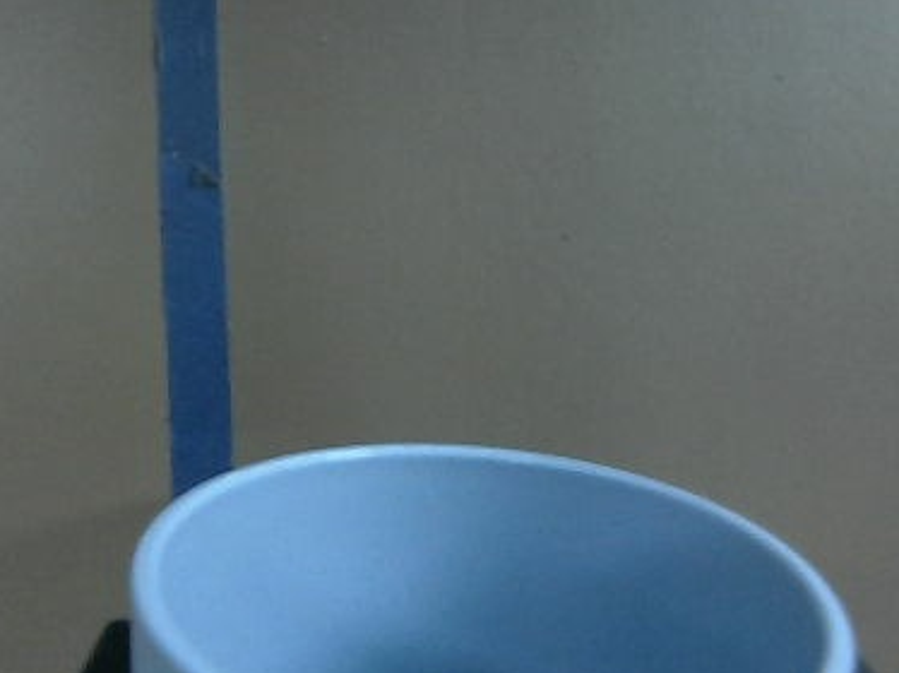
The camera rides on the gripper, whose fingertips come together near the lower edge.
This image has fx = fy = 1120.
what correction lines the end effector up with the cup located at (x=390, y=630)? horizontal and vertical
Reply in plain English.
Correction is 0.9 centimetres left and 0.3 centimetres up.
